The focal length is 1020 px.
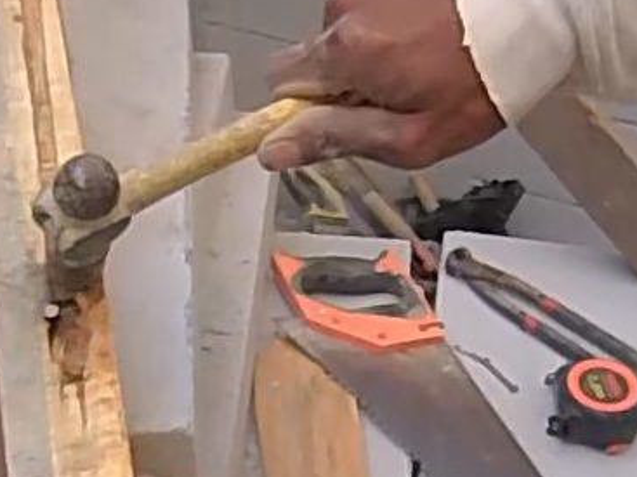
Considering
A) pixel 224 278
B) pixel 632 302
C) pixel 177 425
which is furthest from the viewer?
pixel 632 302

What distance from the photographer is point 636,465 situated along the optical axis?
0.821 m

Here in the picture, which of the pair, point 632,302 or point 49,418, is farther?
point 632,302

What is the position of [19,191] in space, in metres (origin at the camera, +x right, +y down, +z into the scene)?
(-0.147, -0.023, 0.499)

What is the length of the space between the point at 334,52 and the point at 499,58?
0.071m

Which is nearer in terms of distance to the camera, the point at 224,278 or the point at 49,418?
the point at 49,418

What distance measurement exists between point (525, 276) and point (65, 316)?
0.615 metres

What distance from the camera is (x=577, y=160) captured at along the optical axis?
95.0 cm

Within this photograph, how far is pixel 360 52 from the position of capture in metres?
0.434

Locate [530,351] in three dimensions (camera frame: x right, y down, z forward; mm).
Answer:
(187, 100, 913)

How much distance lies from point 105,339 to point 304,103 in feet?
0.469

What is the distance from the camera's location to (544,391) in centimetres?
87.3

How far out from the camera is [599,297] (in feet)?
3.251

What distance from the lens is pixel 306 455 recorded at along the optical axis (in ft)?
2.531

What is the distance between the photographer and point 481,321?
0.943 meters

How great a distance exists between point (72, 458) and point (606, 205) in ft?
2.115

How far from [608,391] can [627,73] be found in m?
0.439

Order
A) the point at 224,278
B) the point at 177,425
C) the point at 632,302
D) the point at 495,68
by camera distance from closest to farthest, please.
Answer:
the point at 495,68
the point at 177,425
the point at 224,278
the point at 632,302

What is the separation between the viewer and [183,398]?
0.544 m

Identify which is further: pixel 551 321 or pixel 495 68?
pixel 551 321

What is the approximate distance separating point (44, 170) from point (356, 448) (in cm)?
38.5

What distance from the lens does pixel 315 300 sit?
0.898 meters

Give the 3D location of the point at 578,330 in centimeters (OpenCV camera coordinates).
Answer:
(23.2, 8.2, 92.1)
